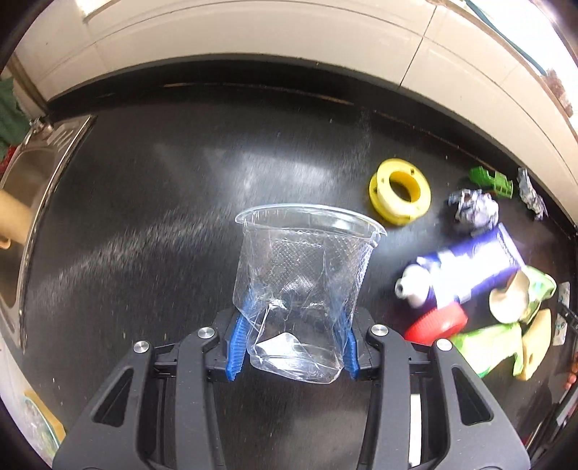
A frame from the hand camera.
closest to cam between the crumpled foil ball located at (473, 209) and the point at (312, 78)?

The crumpled foil ball located at (473, 209).

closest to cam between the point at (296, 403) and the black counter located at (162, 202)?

The point at (296, 403).

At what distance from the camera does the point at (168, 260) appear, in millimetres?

The camera is 167 mm from the point at (168, 260).

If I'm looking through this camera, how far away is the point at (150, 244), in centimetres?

About 17.0 cm from the camera.

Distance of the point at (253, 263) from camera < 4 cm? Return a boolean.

false

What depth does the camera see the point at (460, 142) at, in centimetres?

21.1 cm from the camera.

